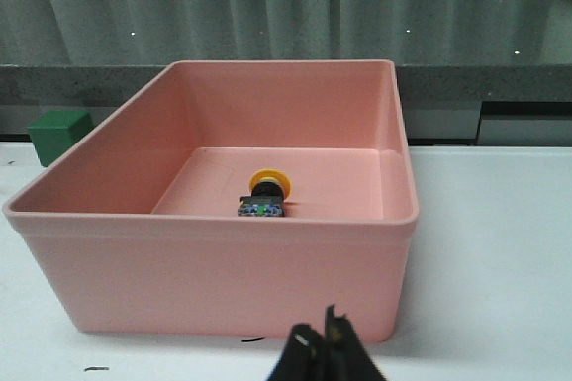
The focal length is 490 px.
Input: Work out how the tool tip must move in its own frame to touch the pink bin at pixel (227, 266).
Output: Left 0.055 m / down 0.053 m / forward 0.164 m.
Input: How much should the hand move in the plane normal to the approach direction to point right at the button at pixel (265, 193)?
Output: Left 0.048 m / down 0.053 m.
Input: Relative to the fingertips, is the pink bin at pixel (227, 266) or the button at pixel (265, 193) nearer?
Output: The pink bin.
